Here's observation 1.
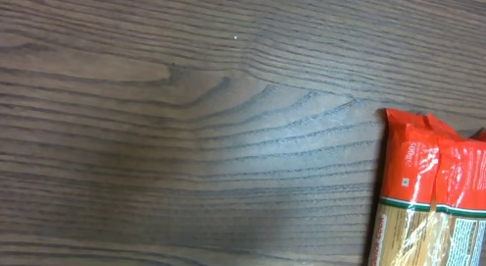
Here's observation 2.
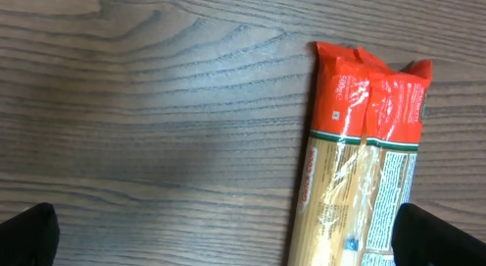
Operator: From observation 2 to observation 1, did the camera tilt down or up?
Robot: Up.
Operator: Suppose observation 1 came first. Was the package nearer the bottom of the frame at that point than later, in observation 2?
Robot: Yes.
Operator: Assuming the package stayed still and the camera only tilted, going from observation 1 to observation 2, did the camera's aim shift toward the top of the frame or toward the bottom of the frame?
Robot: Toward the bottom of the frame.
